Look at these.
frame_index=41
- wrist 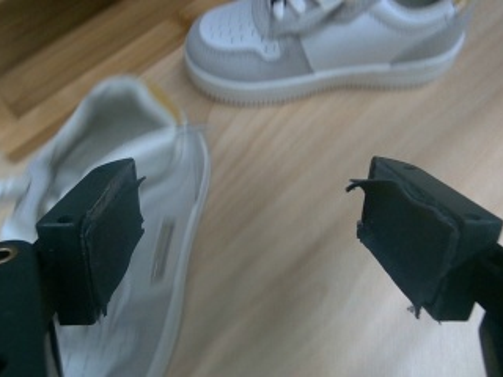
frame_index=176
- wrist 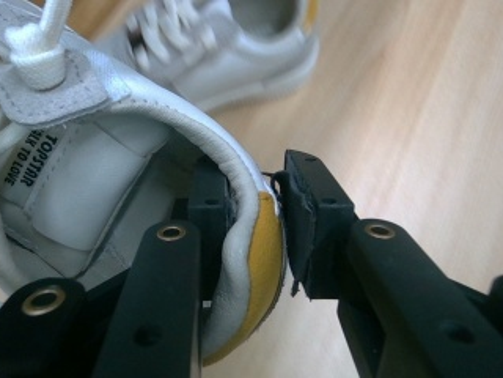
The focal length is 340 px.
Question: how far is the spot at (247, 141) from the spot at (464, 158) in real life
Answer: 13.4 centimetres

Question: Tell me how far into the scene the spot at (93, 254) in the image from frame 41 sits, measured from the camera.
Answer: 7.2 centimetres

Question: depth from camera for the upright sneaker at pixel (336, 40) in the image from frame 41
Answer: 17.6 centimetres

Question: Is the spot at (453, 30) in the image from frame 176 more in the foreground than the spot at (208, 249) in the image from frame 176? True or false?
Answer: false

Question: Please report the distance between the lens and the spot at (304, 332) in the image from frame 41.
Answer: 15.9 centimetres

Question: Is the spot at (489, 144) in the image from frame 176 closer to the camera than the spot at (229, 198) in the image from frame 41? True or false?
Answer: false

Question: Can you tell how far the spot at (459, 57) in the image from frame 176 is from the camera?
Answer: 24.0 centimetres

